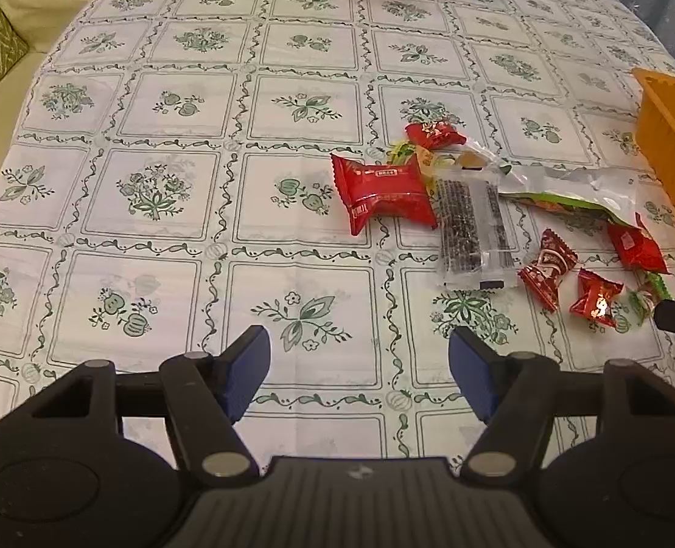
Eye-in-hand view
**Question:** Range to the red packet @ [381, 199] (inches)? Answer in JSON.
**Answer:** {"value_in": 10.4}

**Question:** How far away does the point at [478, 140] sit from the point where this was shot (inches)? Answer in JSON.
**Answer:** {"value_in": 13.3}

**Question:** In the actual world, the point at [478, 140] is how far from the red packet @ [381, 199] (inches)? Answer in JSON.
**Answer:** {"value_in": 5.1}

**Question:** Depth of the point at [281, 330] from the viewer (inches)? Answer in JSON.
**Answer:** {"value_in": 9.7}

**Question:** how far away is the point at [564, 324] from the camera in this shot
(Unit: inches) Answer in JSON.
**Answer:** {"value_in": 10.4}

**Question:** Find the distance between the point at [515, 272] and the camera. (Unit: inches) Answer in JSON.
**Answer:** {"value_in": 10.1}

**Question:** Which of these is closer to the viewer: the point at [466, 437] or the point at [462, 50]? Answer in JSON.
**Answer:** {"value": "point at [466, 437]"}

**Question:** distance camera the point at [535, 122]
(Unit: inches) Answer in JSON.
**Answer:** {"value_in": 14.1}

